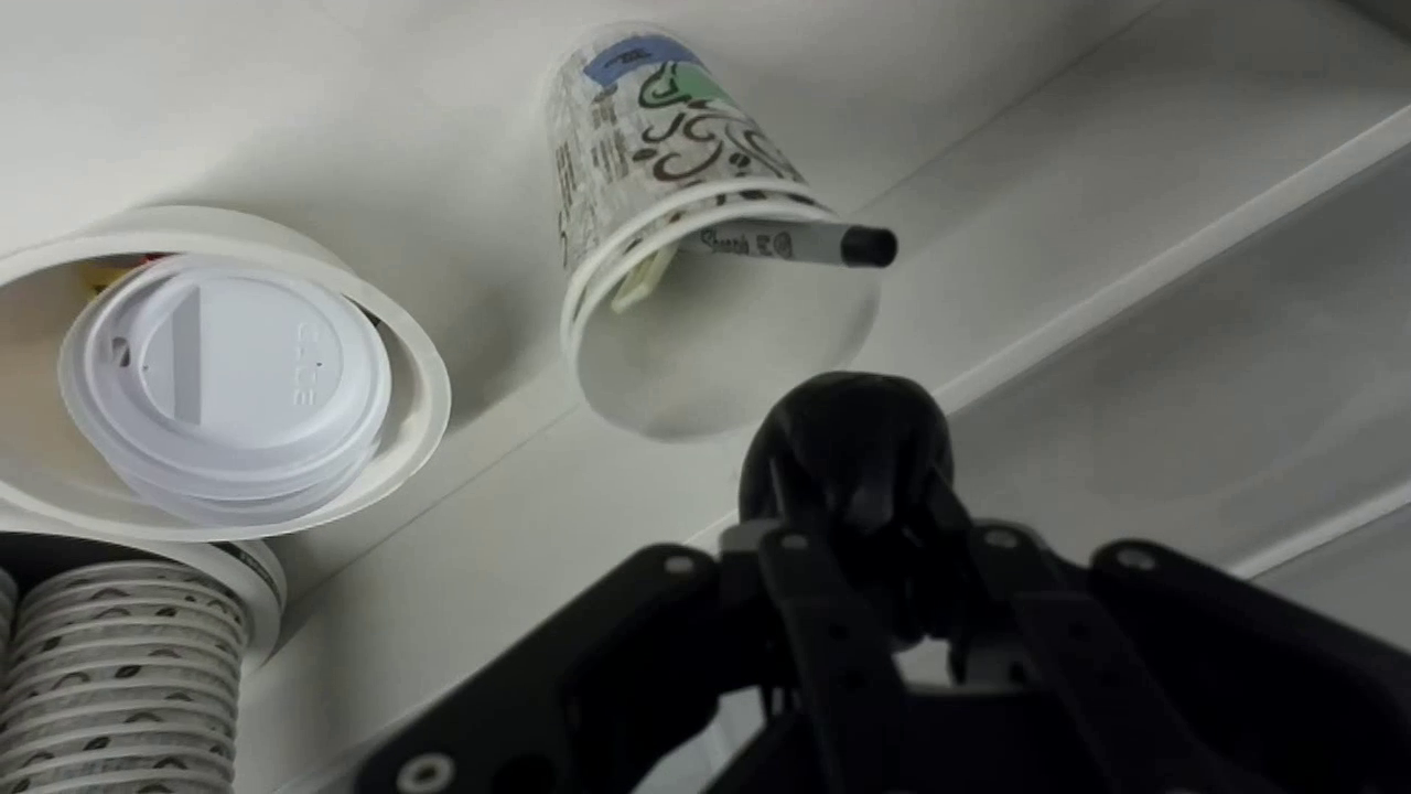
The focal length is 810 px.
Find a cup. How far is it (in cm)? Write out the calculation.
Location: (668, 161)
Edge pixels: (565, 298), (783, 154)
Size in pixels = √((783 - 565)² + (298 - 154)²) = 261 px
Physical size ≈ 7.0 cm
Depth = focal length · physical size / size in pixels = 810 · 7.0 / 261 = 21.7 cm
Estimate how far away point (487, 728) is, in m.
0.087
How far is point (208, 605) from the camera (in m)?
0.382
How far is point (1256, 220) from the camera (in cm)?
32.6
